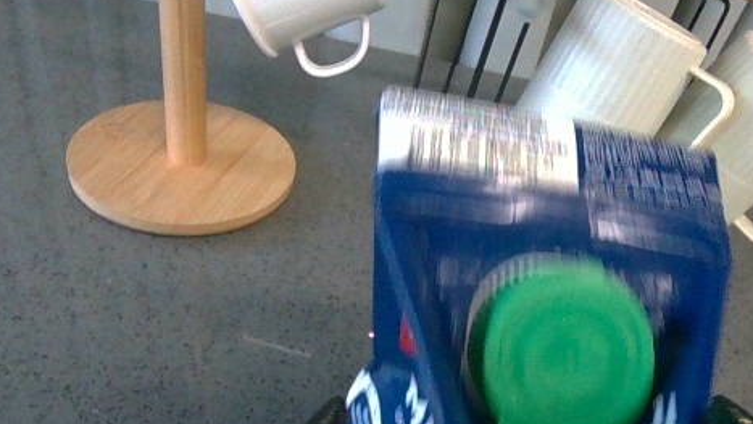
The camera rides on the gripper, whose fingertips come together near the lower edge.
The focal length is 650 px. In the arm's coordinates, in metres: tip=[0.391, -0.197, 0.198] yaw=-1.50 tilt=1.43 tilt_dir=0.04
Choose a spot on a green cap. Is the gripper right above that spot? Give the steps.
Green cap: at (560, 358)
Where the gripper would land: (516, 406)
Offset right in the picture ≈ 0.001 m
Offset up in the picture ≈ -0.003 m
Picture right, in the arm's axes = (cos(yaw), sin(yaw)) = (cos(-1.50), sin(-1.50)) = (0.071, -0.997)
Picture up, in the arm's axes = (-sin(yaw), cos(yaw)) = (0.997, 0.071)
Move = offset right × picture right + offset up × picture up = 0.001 × (0.071, -0.997) + (-0.003) × (0.997, 0.071) = (-0.003, -0.001) m
Target = tip + move = (0.391, -0.197) + (-0.003, -0.001) = (0.388, -0.198) m
Distance to move = √((-0.003)² + (-0.001)²) = 0.003 m
Lined up (within 0.02 m)? 0.003 < 0.02, so yes
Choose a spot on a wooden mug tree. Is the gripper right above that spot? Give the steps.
Wooden mug tree: at (184, 115)
Where the gripper would land: (516, 406)
Offset right in the picture ≈ -0.140 m
Offset up in the picture ≈ 0.273 m
Picture right, in the arm's axes = (cos(yaw), sin(yaw)) = (cos(-1.50), sin(-1.50)) = (0.071, -0.997)
Picture up, in the arm's axes = (-sin(yaw), cos(yaw)) = (0.997, 0.071)
Move = offset right × picture right + offset up × picture up = -0.140 × (0.071, -0.997) + 0.273 × (0.997, 0.071) = (0.262, 0.159) m
Target = tip + move = (0.391, -0.197) + (0.262, 0.159) = (0.653, -0.038) m
Distance to move = √(0.262² + 0.159²) = 0.306 m
Lined up (within 0.02 m)? 0.306 ≥ 0.02, so no
